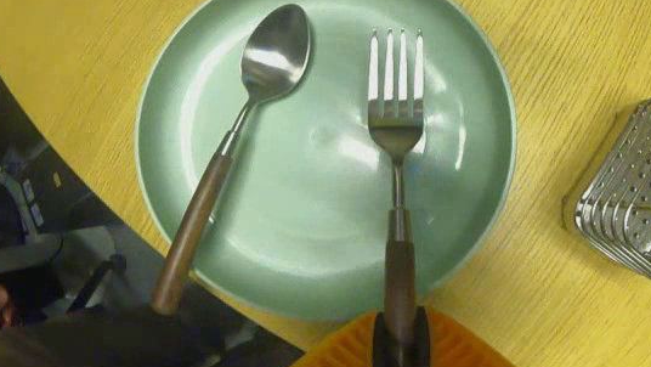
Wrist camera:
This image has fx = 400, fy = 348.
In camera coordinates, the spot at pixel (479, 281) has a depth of 220 mm.
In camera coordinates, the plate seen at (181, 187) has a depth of 233 mm.
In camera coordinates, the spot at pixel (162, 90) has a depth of 222 mm.
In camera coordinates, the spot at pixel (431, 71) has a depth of 210 mm.
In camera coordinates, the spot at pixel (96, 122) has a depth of 268 mm.
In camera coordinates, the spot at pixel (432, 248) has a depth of 202 mm.
